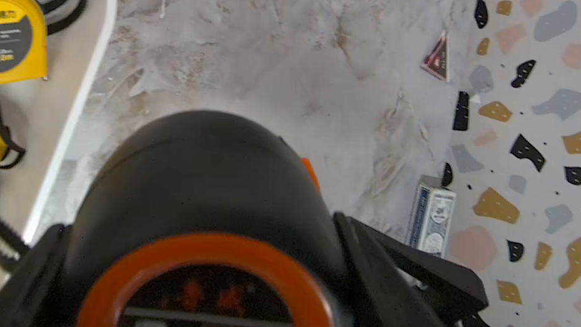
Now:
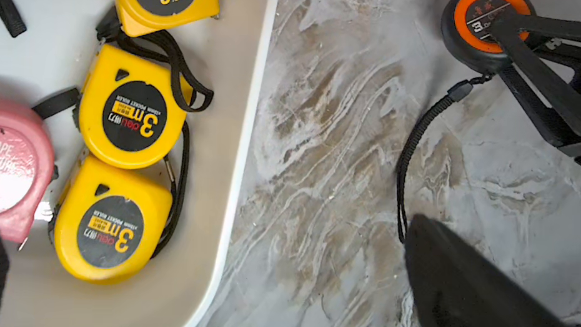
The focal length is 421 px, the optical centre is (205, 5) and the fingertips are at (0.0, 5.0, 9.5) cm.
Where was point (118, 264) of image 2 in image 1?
out of view
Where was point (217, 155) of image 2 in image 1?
[18, 212]
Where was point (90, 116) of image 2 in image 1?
out of view
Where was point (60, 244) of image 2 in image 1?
out of view
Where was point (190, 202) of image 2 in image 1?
out of view
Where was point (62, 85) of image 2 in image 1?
out of view
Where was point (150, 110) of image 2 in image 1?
out of view
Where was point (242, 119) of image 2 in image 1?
[42, 180]
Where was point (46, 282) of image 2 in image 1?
out of view
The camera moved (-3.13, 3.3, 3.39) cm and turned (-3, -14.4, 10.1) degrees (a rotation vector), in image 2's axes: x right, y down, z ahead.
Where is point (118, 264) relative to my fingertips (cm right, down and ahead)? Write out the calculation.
Match in image 1: out of view, so can't triangulate
Depth ≈ 22.4 cm
Right of the camera ≈ -4.6 cm
Down from the camera ≈ 12.9 cm
From the fingertips = (right, down, depth) − fingertips = (-4.6, 12.9, 22.4) − (0.0, 5.0, 9.5) = (-4.6, 7.9, 12.9) cm
Between the fingers? no
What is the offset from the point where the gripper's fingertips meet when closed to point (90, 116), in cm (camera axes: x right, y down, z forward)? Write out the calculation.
Match in image 1: out of view, so can't triangulate
Depth ≈ 21.6 cm
Right of the camera ≈ -5.9 cm
Down from the camera ≈ 5.3 cm
From the fingertips = (right, down, depth) − fingertips = (-5.9, 5.3, 21.6) − (0.0, 5.0, 9.5) = (-5.9, 0.3, 12.1) cm
Between the fingers? no
